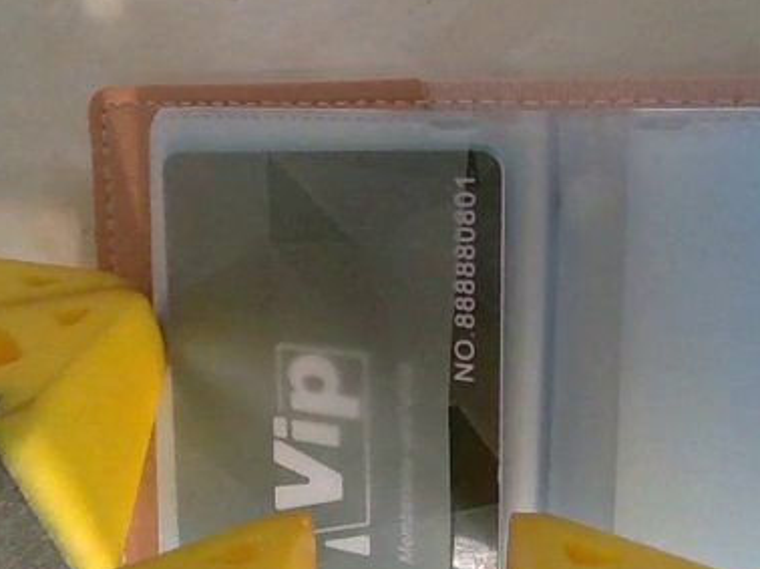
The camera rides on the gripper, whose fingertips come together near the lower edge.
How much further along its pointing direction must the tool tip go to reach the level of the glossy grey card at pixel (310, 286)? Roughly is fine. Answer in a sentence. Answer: The approach depth from the fingertips to the glossy grey card at pixel (310, 286) is about 31 mm.
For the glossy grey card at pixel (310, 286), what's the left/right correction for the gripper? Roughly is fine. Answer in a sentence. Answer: Centering the tool tip on the glossy grey card at pixel (310, 286) calls for a sideways translation of 14 mm left.
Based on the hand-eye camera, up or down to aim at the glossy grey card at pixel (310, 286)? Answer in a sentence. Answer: In my own camera frame, to point at the glossy grey card at pixel (310, 286) I have to go up.
